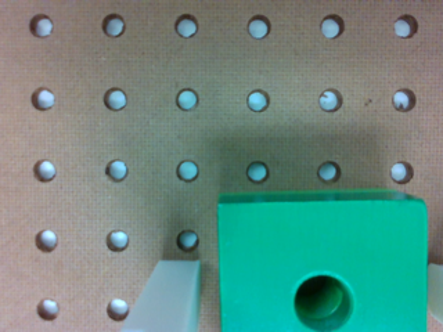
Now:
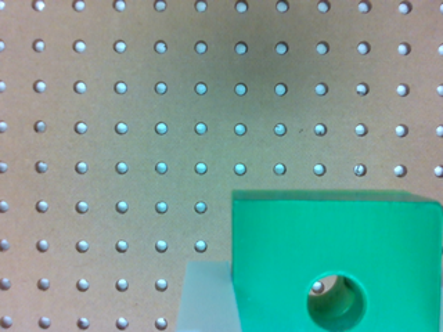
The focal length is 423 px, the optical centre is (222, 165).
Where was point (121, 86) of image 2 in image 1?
[42, 24]
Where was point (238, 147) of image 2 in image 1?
[255, 133]
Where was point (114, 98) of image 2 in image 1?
[29, 46]
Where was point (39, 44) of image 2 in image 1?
out of view
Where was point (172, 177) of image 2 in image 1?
[136, 188]
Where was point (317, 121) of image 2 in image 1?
[398, 84]
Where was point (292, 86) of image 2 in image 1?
[354, 21]
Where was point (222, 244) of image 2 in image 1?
hidden
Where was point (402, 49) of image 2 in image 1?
out of view
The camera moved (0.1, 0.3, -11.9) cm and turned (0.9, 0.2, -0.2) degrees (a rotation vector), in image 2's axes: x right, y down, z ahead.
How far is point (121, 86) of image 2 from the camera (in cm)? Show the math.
Same point in image 1: (42, 24)
Lens distortion: small
With the camera's turn undone = (42, 24) rotated by (-0.9, -0.2, 0.2) degrees = (42, 31)
Shift in x = 42 - 121 = -79 px
Pixels from centre = 42 - 222 = -180 px
Depth = (focal length · move right - pixels from centre · move ahead) / shift = (423 · 0.1 - (-180) · (-11.9)) / (-79) = (42.3 - 2142) / (-79) = -2099.7 / (-79) = 26.6 cm
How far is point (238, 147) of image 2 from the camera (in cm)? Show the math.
Same point in image 1: (255, 133)
Lens distortion: small
With the camera's turn undone = (255, 133) rotated by (-0.9, -0.2, 0.2) degrees = (254, 140)
Shift in x = 254 - 238 = 16 px
Pixels from centre = 254 - 222 = 32 px
Depth = (focal length · move right - pixels from centre · move ahead) / shift = (423 · 0.1 - 32 · (-11.9)) / 16 = (42.3 - (-380.8)) / 16 = 423.1 / 16 = 26.4 cm
